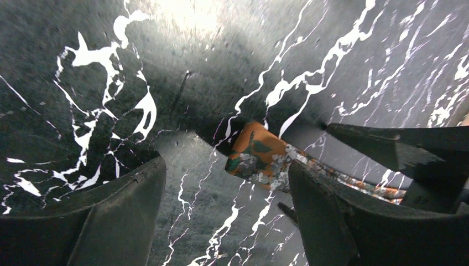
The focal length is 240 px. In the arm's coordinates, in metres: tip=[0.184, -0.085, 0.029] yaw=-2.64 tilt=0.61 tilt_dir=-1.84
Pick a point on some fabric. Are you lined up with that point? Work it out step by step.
Fabric: pixel (262, 155)
Going straight down, the gripper lands at: (214, 149)
Error right in the image ≈ 0.026 m
Error up in the image ≈ -0.001 m
Image right, in the arm's axes = (cos(yaw), sin(yaw)) = (cos(-2.64), sin(-2.64)) = (-0.877, -0.481)
Image up, in the arm's axes = (-sin(yaw), cos(yaw)) = (0.481, -0.877)
Move = error right × image right + error up × image up = 0.026 × (-0.877, -0.481) + (-0.001) × (0.481, -0.877) = (-0.023, -0.012) m
New position = tip + move = (0.184, -0.085) + (-0.023, -0.012) = (0.161, -0.097) m
Length of the move = √((-0.023)² + (-0.012)²) = 0.026 m
Lined up (within 0.02 m)? 0.026 ≥ 0.02, so no
